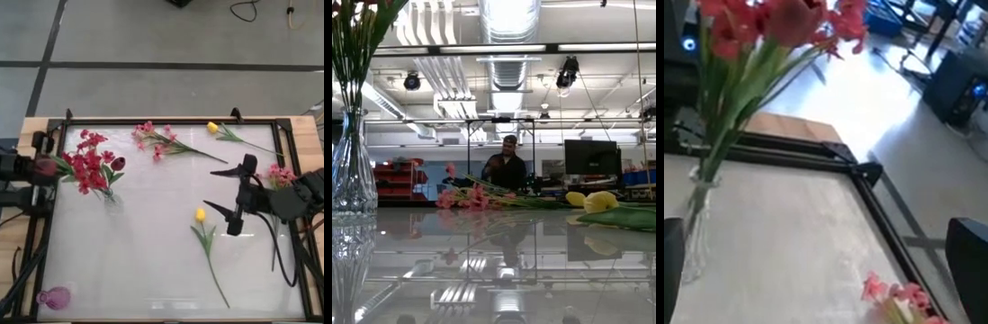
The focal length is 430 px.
- estimated depth of the vase near (695,224): 0.47 metres
- the point at (780,291) distance from viewpoint: 0.55 metres
- the point at (898,208) camera range: 2.38 metres
